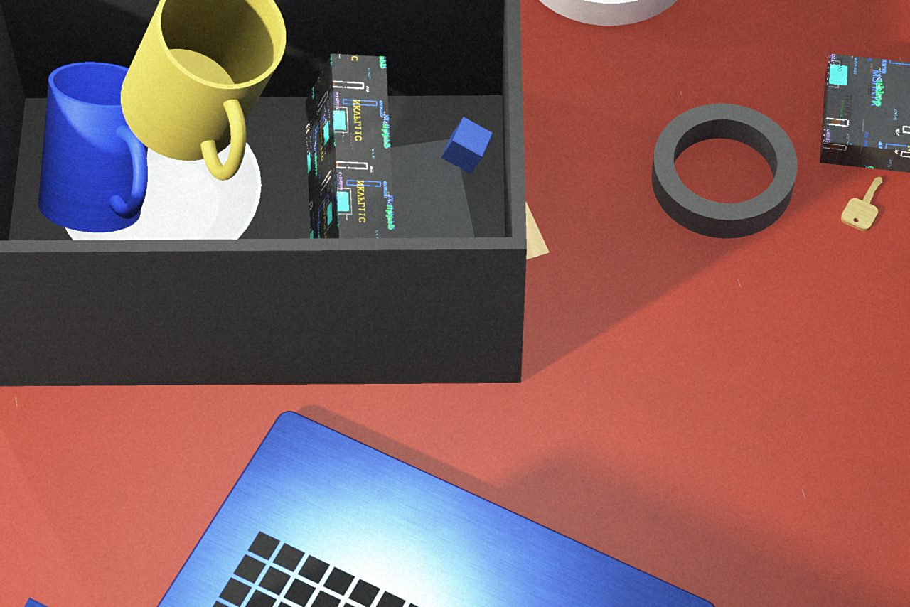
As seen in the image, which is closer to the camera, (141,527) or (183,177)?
(141,527)

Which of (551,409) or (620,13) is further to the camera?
(620,13)

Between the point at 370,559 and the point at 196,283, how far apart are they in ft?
0.710

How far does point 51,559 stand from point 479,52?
48.5 cm

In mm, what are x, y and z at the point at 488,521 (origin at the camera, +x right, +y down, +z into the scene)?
(23, 146, 1521)

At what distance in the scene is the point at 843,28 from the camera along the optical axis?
1761mm

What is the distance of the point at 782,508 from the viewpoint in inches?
60.58

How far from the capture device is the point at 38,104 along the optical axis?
5.640 feet

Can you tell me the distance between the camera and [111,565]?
1517 millimetres

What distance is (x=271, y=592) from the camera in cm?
149.3

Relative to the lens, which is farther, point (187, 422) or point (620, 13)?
point (620, 13)

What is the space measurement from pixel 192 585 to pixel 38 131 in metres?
0.403

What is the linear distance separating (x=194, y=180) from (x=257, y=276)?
22.5 centimetres

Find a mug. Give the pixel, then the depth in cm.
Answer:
[212, 54], 157.8 cm

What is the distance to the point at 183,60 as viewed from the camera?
1.576 metres

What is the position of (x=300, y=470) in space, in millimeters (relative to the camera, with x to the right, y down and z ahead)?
(-105, 113, 1542)

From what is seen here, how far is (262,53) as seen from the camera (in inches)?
59.93

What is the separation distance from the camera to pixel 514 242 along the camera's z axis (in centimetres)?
145.0
